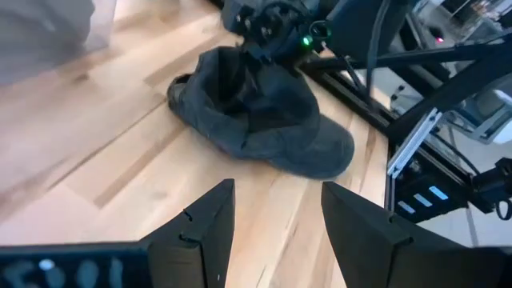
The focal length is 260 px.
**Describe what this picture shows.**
A dark cap lies on a wooden table in front of a gripper, with part of a black robot arm and cables at the upper right.

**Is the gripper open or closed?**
It is open.

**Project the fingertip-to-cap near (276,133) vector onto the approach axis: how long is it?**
193 mm

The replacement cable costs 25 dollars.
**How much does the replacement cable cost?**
25 dollars

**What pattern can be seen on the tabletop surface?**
It has a wood grain pattern made of planks in lighter and darker tan shades.

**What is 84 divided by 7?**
12

